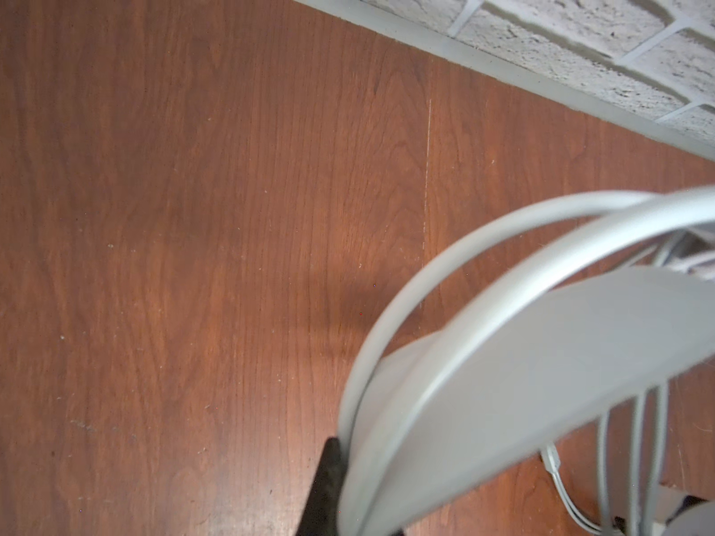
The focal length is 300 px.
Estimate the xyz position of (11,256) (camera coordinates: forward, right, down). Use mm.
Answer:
(149, -177, -6)

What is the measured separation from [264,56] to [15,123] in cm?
14.0

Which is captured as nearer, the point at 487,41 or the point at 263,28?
the point at 263,28

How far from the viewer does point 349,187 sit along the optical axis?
21.9cm

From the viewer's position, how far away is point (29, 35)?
0.159 metres

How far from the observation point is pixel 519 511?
0.253 meters

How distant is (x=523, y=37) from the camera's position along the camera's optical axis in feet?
0.932

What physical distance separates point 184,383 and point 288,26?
0.229m

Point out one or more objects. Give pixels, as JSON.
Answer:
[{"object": "double band", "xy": [493, 315]}]

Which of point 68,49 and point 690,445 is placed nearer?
point 68,49

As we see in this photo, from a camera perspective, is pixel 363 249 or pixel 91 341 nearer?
pixel 91 341

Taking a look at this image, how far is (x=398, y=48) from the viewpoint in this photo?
0.242 m

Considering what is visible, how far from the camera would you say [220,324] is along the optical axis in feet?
0.594

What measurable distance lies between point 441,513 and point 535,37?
386mm

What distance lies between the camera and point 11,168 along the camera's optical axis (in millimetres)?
152

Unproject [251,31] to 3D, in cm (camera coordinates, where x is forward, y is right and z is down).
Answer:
(20.2, -7.0, -14.5)

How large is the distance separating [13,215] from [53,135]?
4.5 cm

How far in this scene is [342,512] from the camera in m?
0.058
